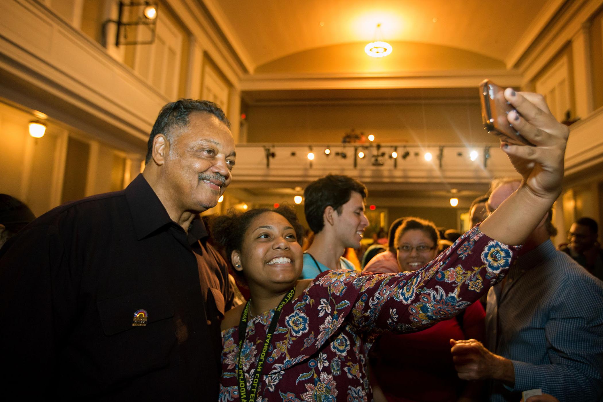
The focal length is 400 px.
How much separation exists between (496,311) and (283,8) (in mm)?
11390

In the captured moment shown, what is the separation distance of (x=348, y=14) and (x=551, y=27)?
5414 mm

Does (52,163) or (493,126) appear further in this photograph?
(52,163)

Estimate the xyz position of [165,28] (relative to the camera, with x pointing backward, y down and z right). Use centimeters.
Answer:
(-860, -374, -294)

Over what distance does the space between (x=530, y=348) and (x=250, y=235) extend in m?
1.25

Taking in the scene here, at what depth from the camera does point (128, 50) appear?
23.6 feet

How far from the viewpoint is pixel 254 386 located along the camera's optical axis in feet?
4.37

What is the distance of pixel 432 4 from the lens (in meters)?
11.2

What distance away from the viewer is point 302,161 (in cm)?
1068

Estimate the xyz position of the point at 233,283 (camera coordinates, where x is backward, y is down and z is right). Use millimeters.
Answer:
(-2510, 521, -430)

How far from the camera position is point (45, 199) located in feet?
22.3

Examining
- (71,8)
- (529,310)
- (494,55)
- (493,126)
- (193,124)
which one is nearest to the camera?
(493,126)

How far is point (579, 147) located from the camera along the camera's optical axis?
27.2ft

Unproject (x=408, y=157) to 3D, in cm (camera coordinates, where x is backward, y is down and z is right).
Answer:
(-1048, -114, 283)

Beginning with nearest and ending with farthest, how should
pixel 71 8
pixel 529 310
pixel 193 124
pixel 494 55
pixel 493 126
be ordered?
pixel 493 126
pixel 193 124
pixel 529 310
pixel 71 8
pixel 494 55

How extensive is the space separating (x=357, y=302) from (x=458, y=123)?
559 inches

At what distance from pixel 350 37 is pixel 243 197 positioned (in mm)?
6541

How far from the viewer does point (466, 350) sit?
145cm

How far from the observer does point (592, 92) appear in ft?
28.7

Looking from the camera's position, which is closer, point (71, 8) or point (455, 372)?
point (455, 372)

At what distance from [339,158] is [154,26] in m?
5.62

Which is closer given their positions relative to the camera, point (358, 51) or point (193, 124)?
point (193, 124)

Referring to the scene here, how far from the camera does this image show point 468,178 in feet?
33.3
